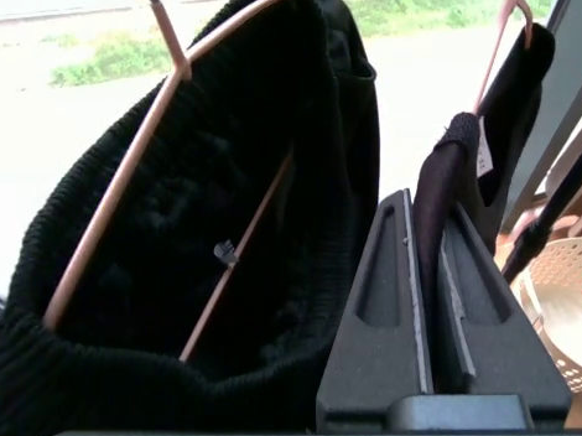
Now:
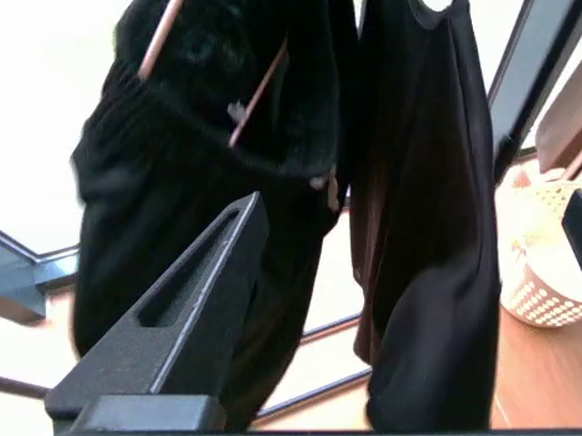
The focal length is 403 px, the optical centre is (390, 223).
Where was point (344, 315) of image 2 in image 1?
hidden
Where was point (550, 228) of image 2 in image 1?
[565, 288]
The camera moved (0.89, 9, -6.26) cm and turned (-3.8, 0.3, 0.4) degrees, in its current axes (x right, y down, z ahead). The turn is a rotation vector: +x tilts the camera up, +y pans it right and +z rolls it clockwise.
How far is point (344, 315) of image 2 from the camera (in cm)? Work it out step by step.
In image 1: hidden, so can't triangulate
Estimated depth ≈ 124.2 cm
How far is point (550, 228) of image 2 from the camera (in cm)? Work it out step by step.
In image 1: (565, 288)
Lens distortion: small
Corrected for the turn = (565, 288) rotated by (3.8, -0.3, -0.4) degrees = (561, 260)
Disparity in y = 260 - 228 = 32 px
Pixels from centre = 260 - 223 = 37 px
Depth = (focal length × move down - pixels from centre × move ahead) / disparity = (403 × 9 - 37 × (-6.26)) / 32 = (3627 - (-231.62)) / 32 = 3858.62 / 32 = 120.6 cm
